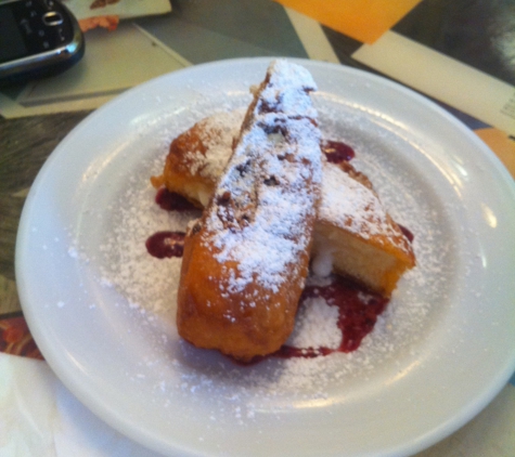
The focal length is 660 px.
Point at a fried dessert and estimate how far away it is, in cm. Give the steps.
Position in the image: (257, 226)
Edge pixels: (222, 352), (298, 66)
Apparent size = √((298 - 222)² + (352 - 66)²) = 296 px
Real size ≈ 13.0 cm
Depth = focal length × real size / apparent size = 660 × 13.0 / 296 = 29.0 cm
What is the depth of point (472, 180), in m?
0.349
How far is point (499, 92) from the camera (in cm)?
42.7
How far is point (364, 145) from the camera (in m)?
0.379
